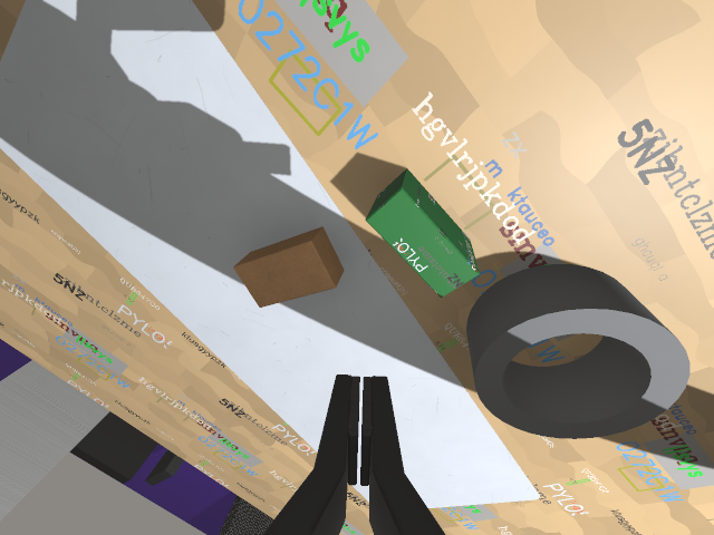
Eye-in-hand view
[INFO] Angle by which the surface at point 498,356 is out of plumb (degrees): 90
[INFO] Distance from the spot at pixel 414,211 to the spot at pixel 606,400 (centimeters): 18.0
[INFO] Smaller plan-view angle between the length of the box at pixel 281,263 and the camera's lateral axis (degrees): 23
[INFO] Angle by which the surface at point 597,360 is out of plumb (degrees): 0
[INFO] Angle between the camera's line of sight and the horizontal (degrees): 58
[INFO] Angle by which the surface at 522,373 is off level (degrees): 90
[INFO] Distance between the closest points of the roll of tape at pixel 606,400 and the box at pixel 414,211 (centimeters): 3.8
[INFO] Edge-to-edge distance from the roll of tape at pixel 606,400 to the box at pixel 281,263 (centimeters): 9.9
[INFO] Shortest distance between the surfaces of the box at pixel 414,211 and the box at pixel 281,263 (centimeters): 4.5
